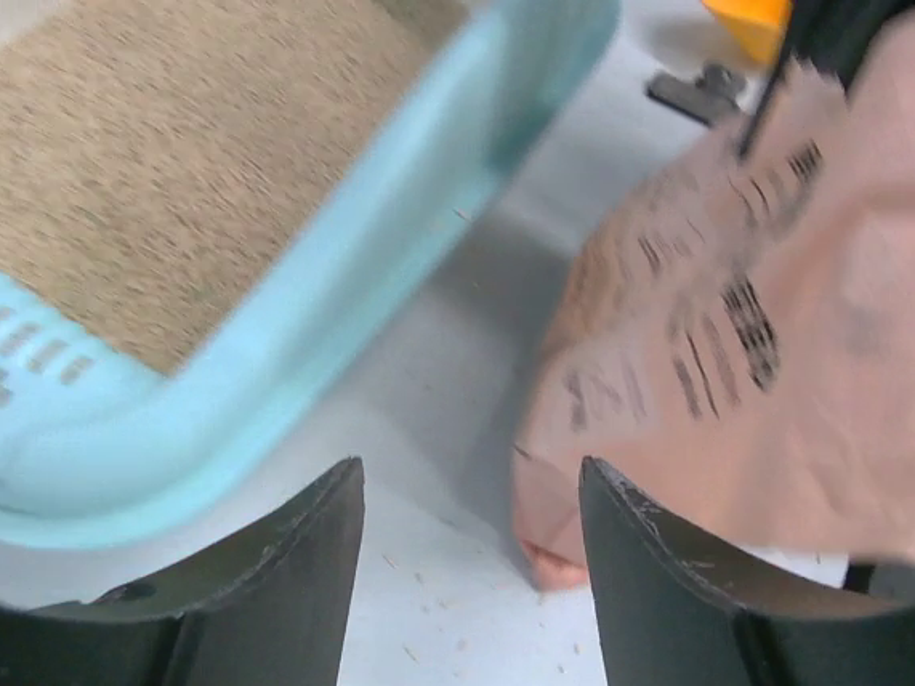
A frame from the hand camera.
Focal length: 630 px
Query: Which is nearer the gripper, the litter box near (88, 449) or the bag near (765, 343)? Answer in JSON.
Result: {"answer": "bag"}
